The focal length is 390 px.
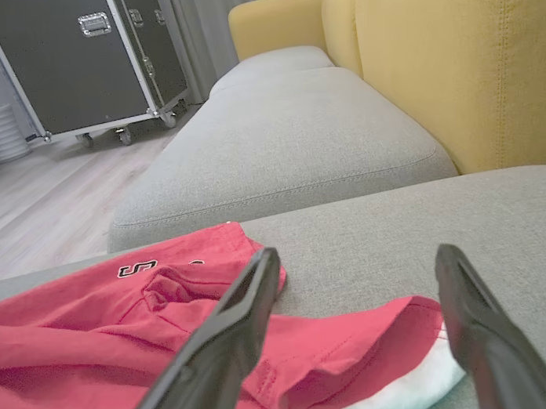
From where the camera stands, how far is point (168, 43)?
10.417 ft

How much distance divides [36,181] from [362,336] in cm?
259.5

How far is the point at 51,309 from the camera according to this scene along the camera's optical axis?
0.268 meters

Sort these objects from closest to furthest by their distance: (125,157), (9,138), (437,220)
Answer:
(437,220) < (125,157) < (9,138)

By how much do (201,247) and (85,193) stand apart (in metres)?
1.817

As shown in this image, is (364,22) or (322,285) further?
(364,22)

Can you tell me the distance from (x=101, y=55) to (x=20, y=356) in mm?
2601

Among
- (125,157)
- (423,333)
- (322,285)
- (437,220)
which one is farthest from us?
(125,157)

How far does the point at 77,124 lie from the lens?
2.654m

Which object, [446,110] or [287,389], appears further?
[446,110]

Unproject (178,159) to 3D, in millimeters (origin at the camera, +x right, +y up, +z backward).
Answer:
(-163, 79, -742)

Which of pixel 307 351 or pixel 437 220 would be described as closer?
pixel 307 351

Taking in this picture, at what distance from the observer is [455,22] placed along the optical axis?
530 mm

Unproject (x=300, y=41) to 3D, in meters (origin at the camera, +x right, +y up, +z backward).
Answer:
(0.183, 1.061, -2.600)

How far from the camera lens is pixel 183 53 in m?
3.462

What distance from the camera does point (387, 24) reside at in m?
0.950

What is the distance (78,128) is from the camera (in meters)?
2.661

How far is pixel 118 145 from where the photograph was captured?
9.067 feet

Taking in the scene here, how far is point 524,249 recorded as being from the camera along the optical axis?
24.9 centimetres

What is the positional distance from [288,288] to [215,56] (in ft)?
11.529

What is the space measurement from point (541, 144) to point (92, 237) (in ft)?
4.702

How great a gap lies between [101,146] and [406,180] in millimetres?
2700

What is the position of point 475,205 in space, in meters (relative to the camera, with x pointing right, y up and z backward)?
(0.183, 0.000, -0.327)
